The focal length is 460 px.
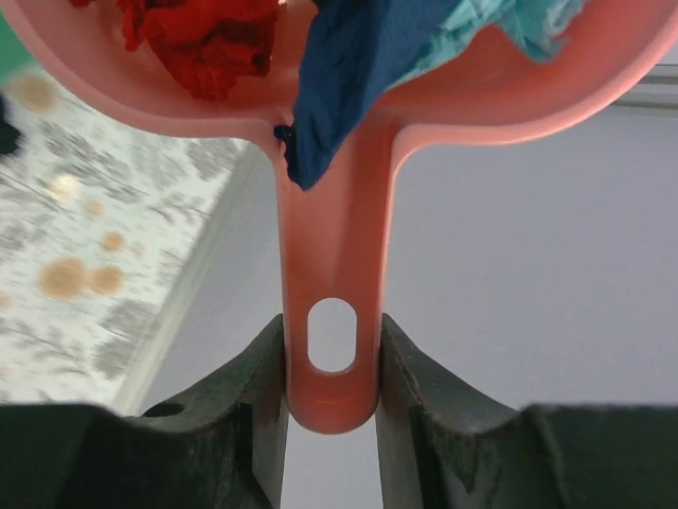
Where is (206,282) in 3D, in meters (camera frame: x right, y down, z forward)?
(-0.162, 0.034, 0.555)

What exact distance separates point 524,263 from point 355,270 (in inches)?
13.15

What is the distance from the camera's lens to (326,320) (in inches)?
18.70

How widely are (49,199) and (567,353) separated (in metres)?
0.45

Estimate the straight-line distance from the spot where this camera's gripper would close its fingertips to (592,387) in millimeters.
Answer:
292

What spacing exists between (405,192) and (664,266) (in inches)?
9.37

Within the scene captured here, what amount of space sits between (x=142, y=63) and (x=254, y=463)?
0.09 metres

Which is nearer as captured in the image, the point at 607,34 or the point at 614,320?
the point at 607,34

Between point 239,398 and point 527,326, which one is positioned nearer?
point 239,398

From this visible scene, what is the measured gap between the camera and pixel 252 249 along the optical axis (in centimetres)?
56.1

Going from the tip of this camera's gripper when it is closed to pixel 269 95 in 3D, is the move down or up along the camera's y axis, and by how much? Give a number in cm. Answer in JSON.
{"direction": "up", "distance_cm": 5.5}

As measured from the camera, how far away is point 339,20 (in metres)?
0.08

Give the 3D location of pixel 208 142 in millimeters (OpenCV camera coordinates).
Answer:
(-144, -123, 503)

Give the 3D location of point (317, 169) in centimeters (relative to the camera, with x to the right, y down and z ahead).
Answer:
(-0.5, -1.8, 9.5)

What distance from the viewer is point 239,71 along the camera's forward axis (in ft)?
0.33

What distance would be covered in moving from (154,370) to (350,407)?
0.47 metres

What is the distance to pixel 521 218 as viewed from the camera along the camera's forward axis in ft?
1.37

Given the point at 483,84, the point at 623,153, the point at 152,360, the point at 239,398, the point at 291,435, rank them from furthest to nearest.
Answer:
the point at 152,360 → the point at 291,435 → the point at 623,153 → the point at 483,84 → the point at 239,398

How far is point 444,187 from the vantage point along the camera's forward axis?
18.37 inches

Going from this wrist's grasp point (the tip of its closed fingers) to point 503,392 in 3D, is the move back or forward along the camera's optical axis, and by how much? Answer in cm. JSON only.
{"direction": "forward", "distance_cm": 22.9}

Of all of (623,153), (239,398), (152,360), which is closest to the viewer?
(239,398)

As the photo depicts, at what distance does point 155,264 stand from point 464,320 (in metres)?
0.32

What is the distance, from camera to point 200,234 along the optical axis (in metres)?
0.53

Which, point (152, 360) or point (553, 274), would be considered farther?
point (152, 360)

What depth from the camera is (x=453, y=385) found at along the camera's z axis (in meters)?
0.08

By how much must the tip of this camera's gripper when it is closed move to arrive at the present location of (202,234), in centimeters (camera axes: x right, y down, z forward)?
(-15.5, -4.3, 38.0)

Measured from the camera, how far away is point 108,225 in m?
0.44
